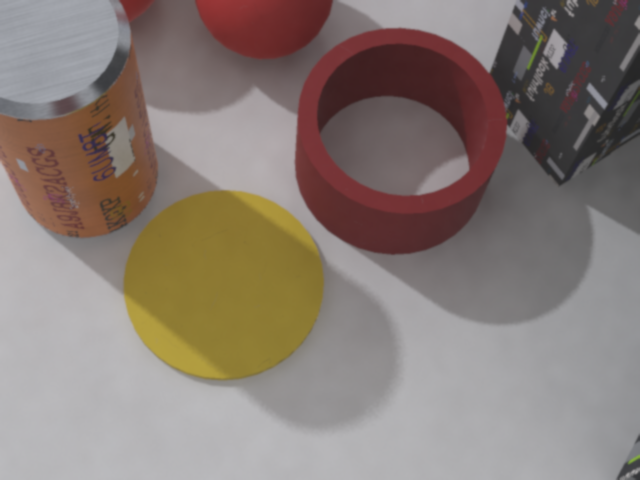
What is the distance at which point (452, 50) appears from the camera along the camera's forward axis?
491 millimetres

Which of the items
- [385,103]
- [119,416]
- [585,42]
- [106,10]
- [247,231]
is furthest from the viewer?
[385,103]

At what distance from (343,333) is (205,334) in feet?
0.204

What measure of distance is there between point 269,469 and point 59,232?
0.471 ft

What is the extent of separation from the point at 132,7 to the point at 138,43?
3.5cm

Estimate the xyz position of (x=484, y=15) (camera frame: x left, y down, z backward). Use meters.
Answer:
(-0.085, -0.116, -0.556)

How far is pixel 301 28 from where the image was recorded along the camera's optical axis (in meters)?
0.502

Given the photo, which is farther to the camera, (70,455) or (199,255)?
(199,255)

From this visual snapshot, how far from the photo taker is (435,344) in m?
0.488

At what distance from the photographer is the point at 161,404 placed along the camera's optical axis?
0.472m

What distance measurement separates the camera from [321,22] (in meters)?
0.511

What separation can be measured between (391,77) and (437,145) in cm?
4.0

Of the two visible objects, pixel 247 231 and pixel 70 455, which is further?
pixel 247 231

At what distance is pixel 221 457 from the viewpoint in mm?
464

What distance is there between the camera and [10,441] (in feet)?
1.517

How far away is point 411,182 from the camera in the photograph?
0.518m

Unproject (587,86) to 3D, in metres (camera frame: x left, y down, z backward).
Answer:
(-0.112, -0.064, -0.451)

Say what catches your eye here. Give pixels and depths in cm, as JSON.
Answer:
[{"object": "can", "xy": [74, 115], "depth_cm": 39.4}]
